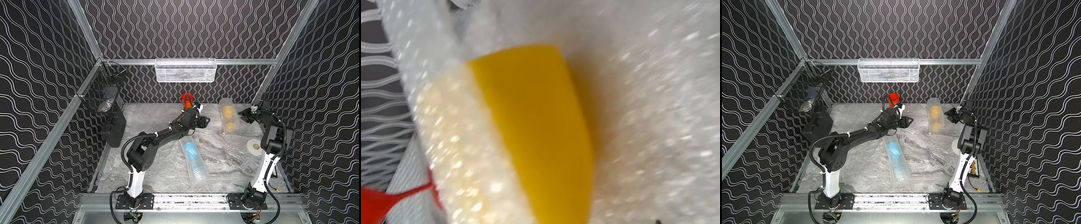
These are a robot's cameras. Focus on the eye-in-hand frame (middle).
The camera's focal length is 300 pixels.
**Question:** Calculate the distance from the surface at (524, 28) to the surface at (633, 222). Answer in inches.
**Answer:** 5.7

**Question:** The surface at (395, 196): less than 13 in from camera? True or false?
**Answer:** False

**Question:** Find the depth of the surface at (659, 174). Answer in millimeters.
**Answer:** 148

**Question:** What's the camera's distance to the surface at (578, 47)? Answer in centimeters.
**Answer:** 17.9

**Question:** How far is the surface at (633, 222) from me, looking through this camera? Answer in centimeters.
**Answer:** 17.0

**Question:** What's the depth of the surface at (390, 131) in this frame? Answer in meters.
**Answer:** 0.588

